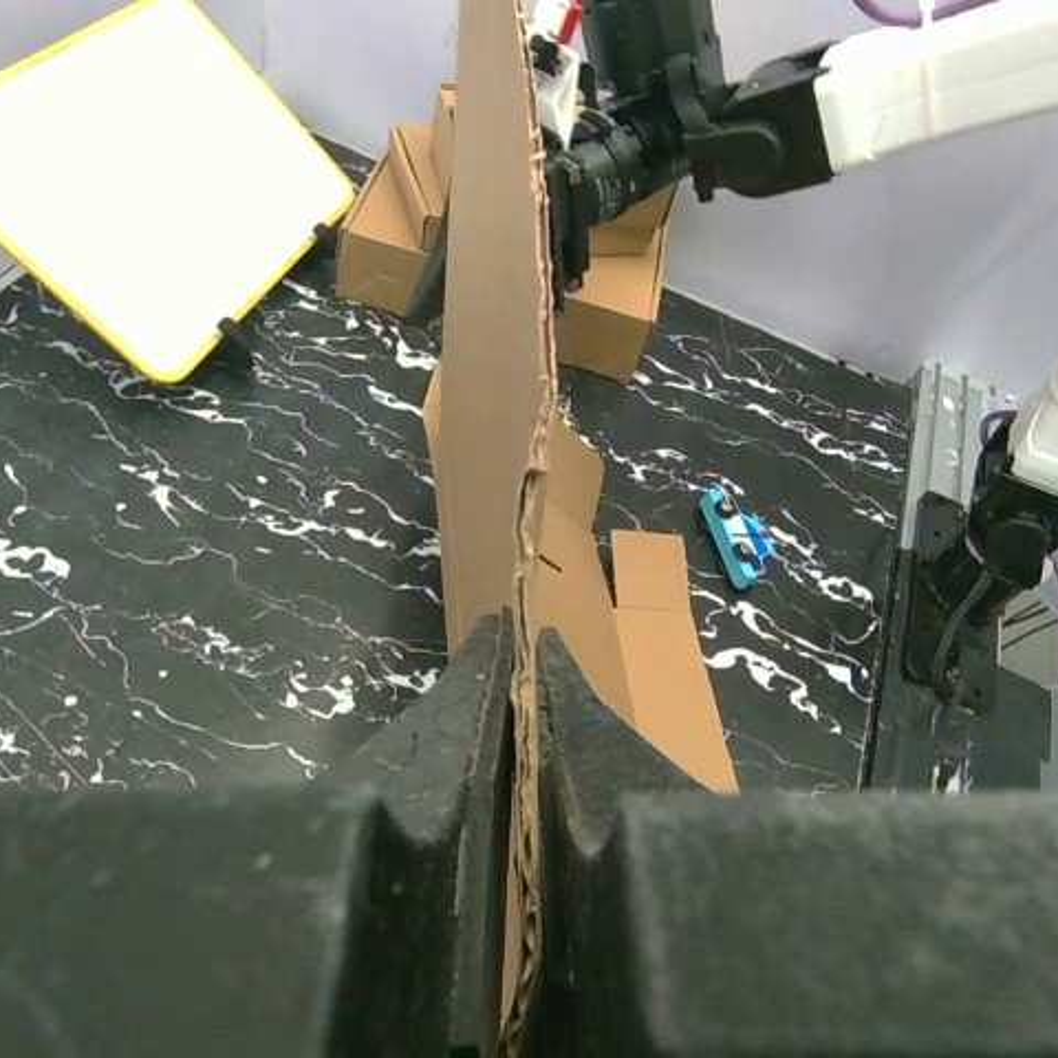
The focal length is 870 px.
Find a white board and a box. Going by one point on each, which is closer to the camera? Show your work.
White board: at (128, 159), depth ≈ 61.2 cm
Box: at (382, 263), depth ≈ 69.4 cm
Depths: 61.2 < 69.4
Closer to the camera: white board
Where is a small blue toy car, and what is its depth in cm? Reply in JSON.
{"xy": [739, 538], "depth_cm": 63.1}
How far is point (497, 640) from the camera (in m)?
0.133
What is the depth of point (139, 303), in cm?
58.8
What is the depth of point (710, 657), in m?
0.587
